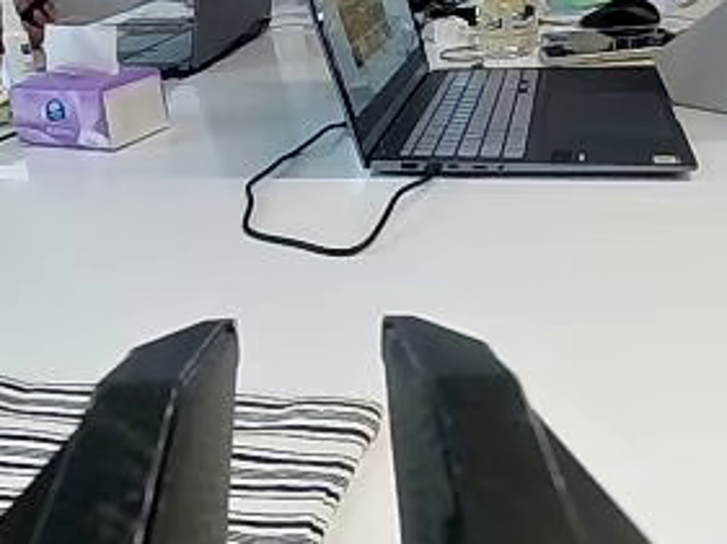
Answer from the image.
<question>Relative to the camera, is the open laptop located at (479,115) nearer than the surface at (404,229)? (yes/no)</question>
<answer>no</answer>
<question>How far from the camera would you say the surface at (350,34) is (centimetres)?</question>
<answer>Roughly 65.9 cm.</answer>
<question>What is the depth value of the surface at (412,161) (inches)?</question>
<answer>24.8 in or so.</answer>
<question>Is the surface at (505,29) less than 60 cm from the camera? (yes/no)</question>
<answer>no</answer>
